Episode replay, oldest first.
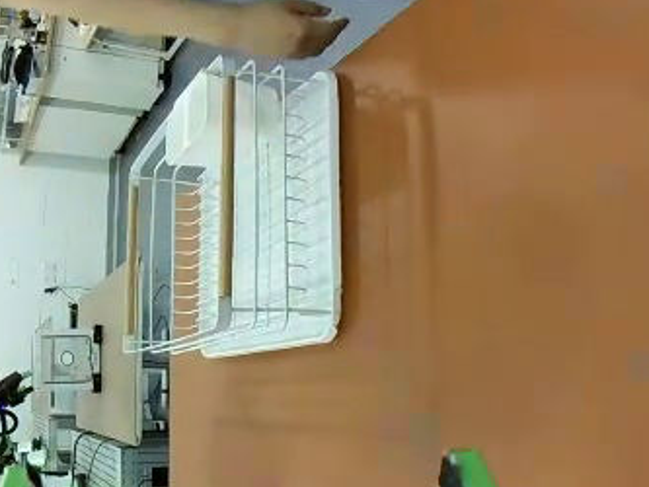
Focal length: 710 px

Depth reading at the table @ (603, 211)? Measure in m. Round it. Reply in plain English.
0.47 m from the camera.
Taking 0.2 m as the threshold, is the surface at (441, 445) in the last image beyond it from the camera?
Yes.
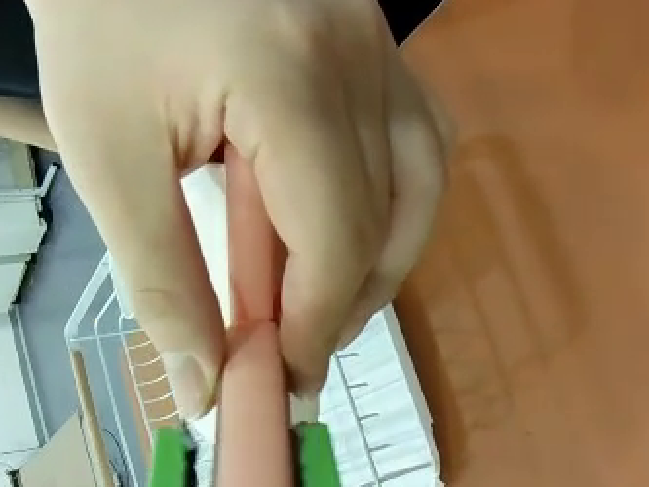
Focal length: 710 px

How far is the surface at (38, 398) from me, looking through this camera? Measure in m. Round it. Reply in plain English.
The depth is 5.34 m.
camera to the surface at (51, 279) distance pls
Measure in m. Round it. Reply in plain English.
Estimated at 4.75 m.
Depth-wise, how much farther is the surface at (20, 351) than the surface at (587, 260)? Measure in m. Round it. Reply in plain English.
By about 5.13 m.
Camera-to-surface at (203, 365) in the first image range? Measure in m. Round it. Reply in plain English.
The camera is 1.11 m from the surface at (203, 365) in the first image.
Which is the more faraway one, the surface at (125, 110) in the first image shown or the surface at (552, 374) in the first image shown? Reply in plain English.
It's the surface at (125, 110) in the first image shown.
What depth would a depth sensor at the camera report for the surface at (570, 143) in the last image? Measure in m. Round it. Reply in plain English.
The depth is 0.41 m.
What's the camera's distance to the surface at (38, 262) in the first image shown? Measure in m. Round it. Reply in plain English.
5.68 m, roughly.
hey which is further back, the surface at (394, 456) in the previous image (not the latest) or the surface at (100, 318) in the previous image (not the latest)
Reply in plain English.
The surface at (100, 318) in the previous image (not the latest) lies farther out.
